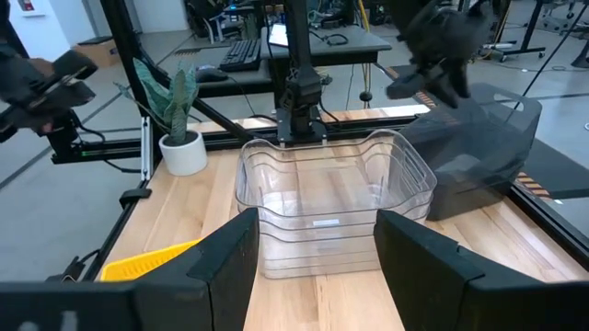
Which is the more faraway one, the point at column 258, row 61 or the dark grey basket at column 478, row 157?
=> the point at column 258, row 61
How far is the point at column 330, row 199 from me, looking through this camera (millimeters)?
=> 581 mm
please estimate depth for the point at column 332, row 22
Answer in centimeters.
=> 134.5 cm
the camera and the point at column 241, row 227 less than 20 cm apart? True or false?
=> true
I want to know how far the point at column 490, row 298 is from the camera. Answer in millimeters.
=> 54 mm
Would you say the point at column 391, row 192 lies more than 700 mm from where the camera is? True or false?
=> false
